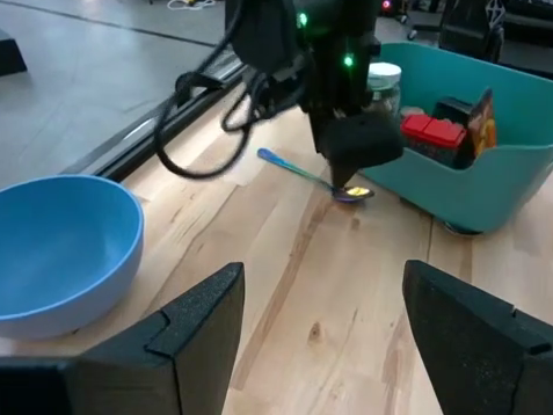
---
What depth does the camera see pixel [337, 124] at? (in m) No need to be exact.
0.30 meters

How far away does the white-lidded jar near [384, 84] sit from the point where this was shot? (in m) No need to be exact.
0.45 meters

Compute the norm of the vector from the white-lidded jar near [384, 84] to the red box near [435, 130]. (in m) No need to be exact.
0.09 meters

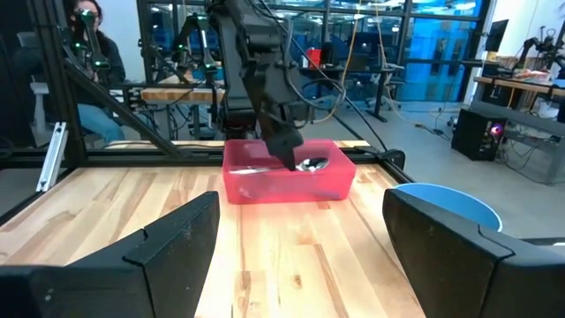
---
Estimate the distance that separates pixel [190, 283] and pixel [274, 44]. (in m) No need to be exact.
0.46 meters

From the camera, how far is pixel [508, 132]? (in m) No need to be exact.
3.04 meters

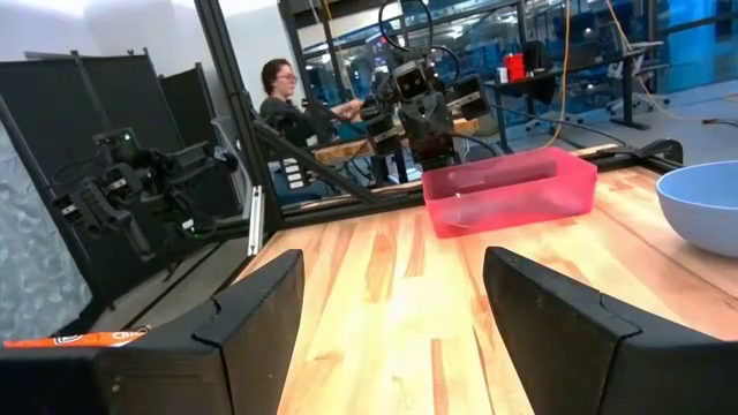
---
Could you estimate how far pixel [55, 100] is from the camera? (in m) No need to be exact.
2.54 meters

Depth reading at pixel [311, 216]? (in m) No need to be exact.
0.82 meters

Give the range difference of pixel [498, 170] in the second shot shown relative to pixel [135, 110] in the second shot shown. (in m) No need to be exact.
1.08 meters

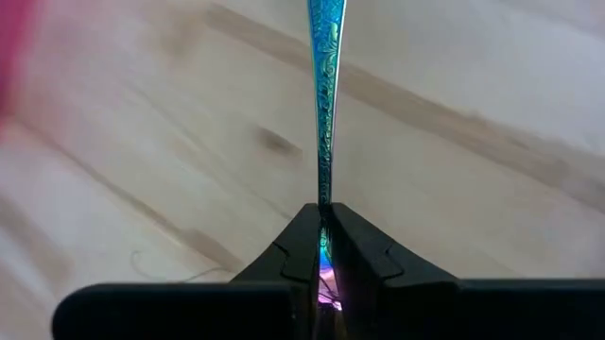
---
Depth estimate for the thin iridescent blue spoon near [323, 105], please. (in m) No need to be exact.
0.10 meters

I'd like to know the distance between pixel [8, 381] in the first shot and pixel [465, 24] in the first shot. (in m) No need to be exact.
0.63 meters

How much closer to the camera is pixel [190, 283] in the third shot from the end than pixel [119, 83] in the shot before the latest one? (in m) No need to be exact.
3.00 meters

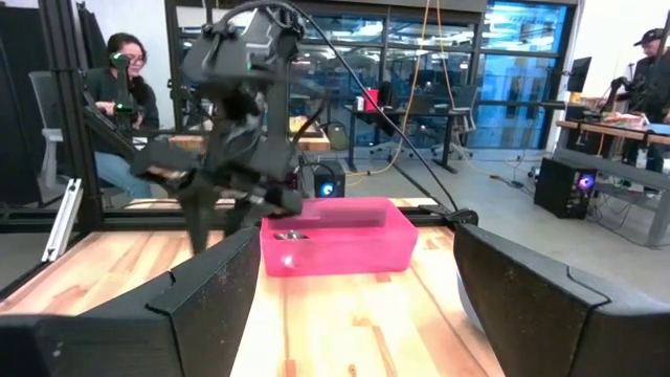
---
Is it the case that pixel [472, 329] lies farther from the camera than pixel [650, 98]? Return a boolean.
false

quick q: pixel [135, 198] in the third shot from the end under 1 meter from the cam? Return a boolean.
true

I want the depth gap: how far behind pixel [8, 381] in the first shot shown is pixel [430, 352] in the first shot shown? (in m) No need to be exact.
0.05 meters

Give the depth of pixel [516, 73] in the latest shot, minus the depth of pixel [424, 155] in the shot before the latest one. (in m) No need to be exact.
4.54 meters

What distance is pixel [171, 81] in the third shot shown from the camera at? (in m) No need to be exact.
3.44 meters

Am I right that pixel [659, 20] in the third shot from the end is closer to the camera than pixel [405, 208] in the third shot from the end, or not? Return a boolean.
false

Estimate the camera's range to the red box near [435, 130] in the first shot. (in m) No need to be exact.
0.40 meters

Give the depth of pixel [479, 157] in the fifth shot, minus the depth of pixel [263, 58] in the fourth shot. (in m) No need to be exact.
4.81 meters

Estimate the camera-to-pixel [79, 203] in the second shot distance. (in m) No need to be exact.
0.52 meters

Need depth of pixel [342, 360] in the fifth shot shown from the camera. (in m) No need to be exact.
0.38 meters

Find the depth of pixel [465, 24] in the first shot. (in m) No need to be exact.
0.52 meters

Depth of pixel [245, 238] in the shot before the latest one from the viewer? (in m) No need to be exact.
0.16 meters

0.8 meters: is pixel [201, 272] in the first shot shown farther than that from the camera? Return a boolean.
false

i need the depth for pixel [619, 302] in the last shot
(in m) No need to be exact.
0.06 meters

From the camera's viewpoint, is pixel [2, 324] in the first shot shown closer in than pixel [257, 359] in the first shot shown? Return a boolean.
true

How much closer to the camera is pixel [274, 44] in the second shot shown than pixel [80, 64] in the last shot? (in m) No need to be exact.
0.09 meters

